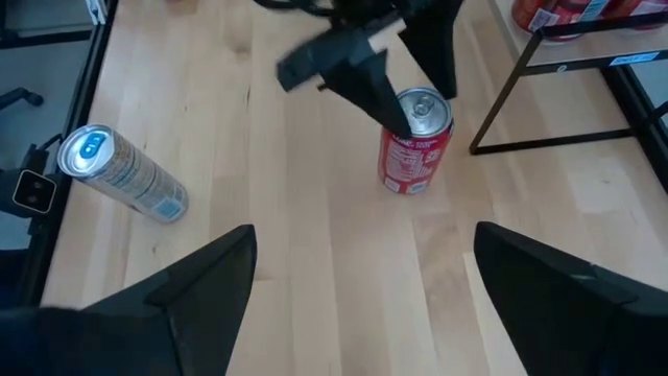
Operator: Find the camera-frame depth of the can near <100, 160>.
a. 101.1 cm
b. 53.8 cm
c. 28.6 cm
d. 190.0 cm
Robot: c.
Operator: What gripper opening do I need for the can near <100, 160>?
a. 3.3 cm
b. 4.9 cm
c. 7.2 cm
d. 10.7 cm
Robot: b.
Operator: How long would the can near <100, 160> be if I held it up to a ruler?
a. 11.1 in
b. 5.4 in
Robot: b.
